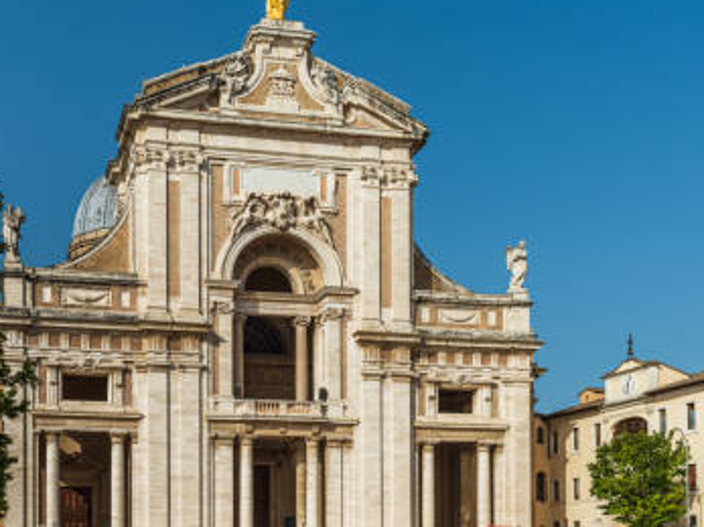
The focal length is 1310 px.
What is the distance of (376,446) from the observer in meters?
65.9

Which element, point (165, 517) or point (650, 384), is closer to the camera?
point (165, 517)

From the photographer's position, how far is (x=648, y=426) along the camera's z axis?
75177 mm

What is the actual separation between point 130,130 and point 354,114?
11.8m

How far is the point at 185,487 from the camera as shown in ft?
206

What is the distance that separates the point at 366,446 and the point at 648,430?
18.2 m

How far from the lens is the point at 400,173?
228 ft

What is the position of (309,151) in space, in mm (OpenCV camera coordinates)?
(-2217, -5842, 68170)

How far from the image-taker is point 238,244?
66.0m

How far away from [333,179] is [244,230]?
18.3ft

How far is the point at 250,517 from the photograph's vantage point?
210ft

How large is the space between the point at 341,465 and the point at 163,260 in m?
13.6

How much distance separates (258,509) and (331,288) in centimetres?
1671

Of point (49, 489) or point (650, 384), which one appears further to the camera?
point (650, 384)

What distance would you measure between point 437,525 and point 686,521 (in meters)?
13.9

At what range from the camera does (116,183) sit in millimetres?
77584

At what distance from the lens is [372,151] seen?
2727 inches

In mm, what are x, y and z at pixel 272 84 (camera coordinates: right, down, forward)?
(-4135, -9368, 68570)

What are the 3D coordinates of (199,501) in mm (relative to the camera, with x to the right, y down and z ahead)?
(-7348, 11510, 62933)

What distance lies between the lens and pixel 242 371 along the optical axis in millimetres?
68263
